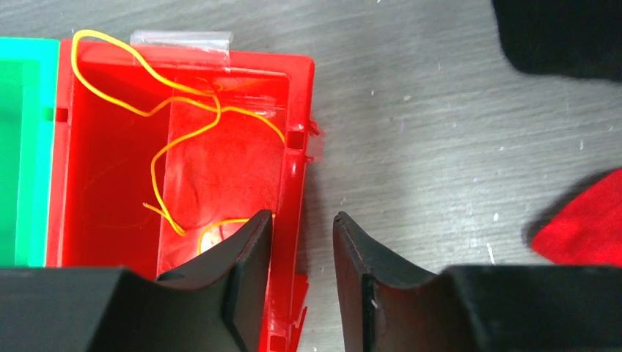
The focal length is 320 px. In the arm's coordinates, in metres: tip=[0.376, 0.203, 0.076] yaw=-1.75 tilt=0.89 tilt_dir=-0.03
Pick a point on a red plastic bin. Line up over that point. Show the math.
Red plastic bin: at (229, 174)
Spot straight below the gripper: (300, 218)
Error right in the image ≈ -0.060 m
Error up in the image ≈ 0.023 m
Image right, in the arm's axes = (cos(yaw), sin(yaw)) = (cos(-1.75), sin(-1.75)) = (-0.178, -0.984)
Image up, in the arm's axes = (-sin(yaw), cos(yaw)) = (0.984, -0.178)
Move = error right × image right + error up × image up = -0.060 × (-0.178, -0.984) + 0.023 × (0.984, -0.178) = (0.033, 0.055) m
New position = tip + move = (0.376, 0.203) + (0.033, 0.055) = (0.409, 0.258) m
Length of the move = √(0.033² + 0.055²) = 0.064 m
Lined up before moving (within 0.02 m)? 0.064 ≥ 0.02, so no
